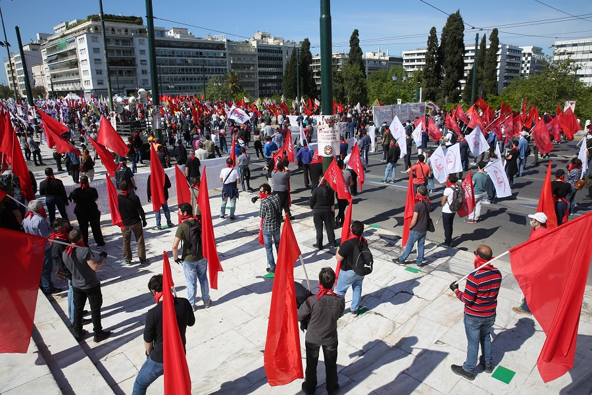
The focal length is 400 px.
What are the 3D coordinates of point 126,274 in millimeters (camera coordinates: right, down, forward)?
(-3341, 1525, 7969)

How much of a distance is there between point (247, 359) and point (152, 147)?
6.29 meters

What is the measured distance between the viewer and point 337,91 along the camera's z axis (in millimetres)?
59438

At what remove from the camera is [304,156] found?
14.5 metres

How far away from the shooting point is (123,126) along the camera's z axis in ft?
99.2

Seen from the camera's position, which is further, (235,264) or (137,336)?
(235,264)

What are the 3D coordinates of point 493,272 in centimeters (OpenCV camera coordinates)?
(220, 84, 451)

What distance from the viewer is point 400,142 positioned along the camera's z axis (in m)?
15.5

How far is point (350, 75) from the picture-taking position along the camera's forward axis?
55188 millimetres

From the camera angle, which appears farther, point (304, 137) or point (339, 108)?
point (339, 108)

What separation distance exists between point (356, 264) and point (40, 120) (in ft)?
113

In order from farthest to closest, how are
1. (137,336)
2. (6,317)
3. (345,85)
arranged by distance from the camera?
(345,85)
(137,336)
(6,317)

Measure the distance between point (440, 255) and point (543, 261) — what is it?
14.2 ft

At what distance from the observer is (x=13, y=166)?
9594 millimetres

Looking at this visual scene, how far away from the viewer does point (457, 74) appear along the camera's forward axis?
51.9 m

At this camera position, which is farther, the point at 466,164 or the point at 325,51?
the point at 466,164

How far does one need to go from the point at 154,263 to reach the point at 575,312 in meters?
7.28

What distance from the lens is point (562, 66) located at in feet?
89.2

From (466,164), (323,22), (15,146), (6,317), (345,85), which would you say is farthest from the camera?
(345,85)

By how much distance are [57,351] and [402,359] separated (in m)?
4.60

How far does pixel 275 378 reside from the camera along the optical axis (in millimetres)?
4324

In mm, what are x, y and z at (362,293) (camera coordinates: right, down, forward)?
(1158, 1660, 7008)

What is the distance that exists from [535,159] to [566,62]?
539 inches
